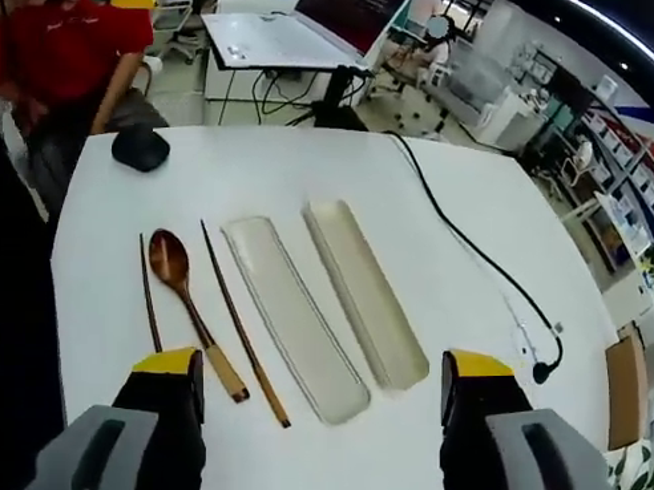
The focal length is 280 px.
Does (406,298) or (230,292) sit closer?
(230,292)

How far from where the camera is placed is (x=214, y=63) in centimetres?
146.1

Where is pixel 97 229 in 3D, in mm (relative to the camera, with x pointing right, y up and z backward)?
(-259, 14, -240)

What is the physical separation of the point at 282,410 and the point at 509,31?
5.819 metres

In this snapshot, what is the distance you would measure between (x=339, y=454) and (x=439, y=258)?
292mm

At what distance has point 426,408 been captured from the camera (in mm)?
252

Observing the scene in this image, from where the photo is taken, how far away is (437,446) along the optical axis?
22.9 cm

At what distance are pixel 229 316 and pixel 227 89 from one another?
1887 mm

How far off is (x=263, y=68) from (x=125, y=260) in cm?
32.6

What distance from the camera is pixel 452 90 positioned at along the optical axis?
199.1 centimetres

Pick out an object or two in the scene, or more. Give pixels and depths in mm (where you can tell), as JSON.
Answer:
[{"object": "wooden spoon", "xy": [190, 307], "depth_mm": 235}, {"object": "black cable", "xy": [475, 251]}, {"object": "black mouse", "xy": [140, 148], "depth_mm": 295}, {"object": "white table", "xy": [408, 464], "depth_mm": 211}]

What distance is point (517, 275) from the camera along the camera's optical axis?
43.6 cm

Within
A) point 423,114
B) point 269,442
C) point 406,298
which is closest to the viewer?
point 269,442

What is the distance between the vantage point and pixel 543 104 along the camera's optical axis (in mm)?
2873

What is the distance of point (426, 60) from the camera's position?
5.954ft

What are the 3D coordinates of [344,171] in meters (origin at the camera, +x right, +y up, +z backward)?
(0.028, 0.114, -0.428)

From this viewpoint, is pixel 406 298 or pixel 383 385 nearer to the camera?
pixel 383 385

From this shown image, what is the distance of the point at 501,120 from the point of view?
8.950 feet
